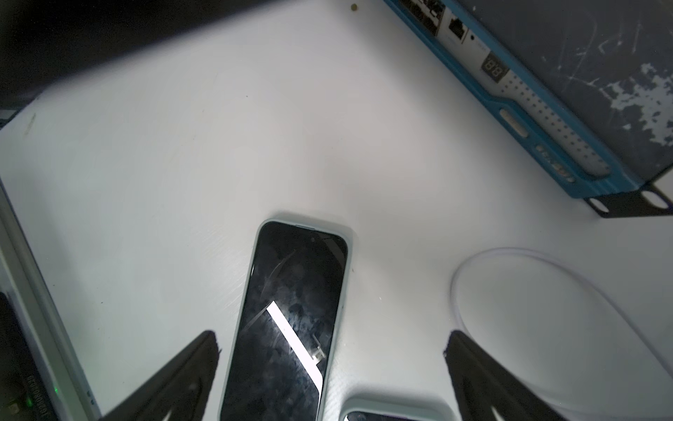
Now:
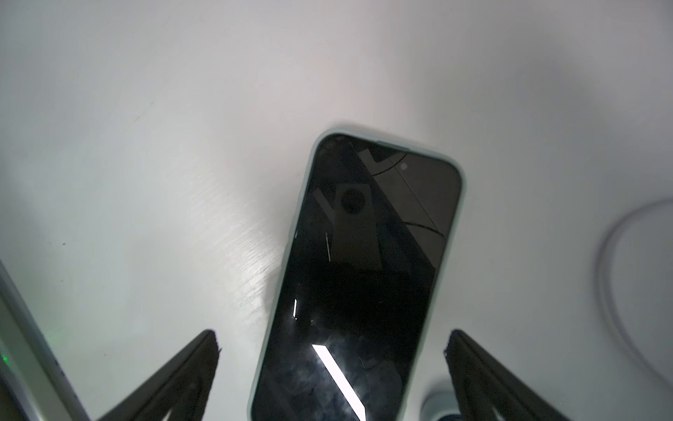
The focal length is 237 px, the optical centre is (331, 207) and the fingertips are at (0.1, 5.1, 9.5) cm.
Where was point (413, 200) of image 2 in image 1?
[320, 256]
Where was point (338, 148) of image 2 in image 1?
[273, 230]
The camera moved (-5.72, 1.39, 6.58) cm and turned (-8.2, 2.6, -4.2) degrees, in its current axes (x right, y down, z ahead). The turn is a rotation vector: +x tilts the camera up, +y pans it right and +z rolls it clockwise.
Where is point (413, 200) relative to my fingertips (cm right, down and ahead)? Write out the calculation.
Same point in image 1: (320, 256)
Lens distortion: small
Corrected for the turn = (320, 256) rotated by (8.2, -2.6, 4.2) degrees = (307, 220)
Shift in x = 307 − 413 = -106 px
Pixels from centre = 307 − 331 = -24 px
Depth = (focal length × move right − pixels from centre × move ahead) ÷ shift = (237 × (-5.72) − (-24) × 6.58) ÷ (-106) = (-1355.64 − (-157.92)) ÷ (-106) = -1197.72 ÷ (-106) = 11.3 cm
Right of the camera = (x − centre x) × depth ÷ focal length = (413 − 331) × 11.3 ÷ 237 = 3.9 cm
Down from the camera = (y − centre y) × depth ÷ focal length = (200 − 207) × 11.3 ÷ 237 = -0.3 cm
Offset = (right, down, depth) − fingertips = (3.9, -0.3, 11.3) − (0.1, 5.1, 9.5) = (3.8, -5.4, 1.8) cm
Between the fingers? no
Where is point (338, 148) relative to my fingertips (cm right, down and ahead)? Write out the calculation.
Same point in image 1: (273, 230)
Lens distortion: small
Corrected for the turn = (273, 230) rotated by (8.2, -2.6, 4.2) degrees = (261, 191)
Shift in x = 261 − 338 = -77 px
Pixels from centre = 261 − 331 = -70 px
Depth = (focal length × move right − pixels from centre × move ahead) ÷ shift = (237 × (-5.72) − (-70) × 6.58) ÷ (-77) = (-1355.64 − (-460.6)) ÷ (-77) = -895.04 ÷ (-77) = 11.6 cm
Right of the camera ≈ 0.4 cm
Down from the camera ≈ -2.7 cm
Offset = (right, down, depth) − fingertips = (0.4, -2.7, 11.6) − (0.1, 5.1, 9.5) = (0.3, -7.8, 2.1) cm
Between the fingers? no
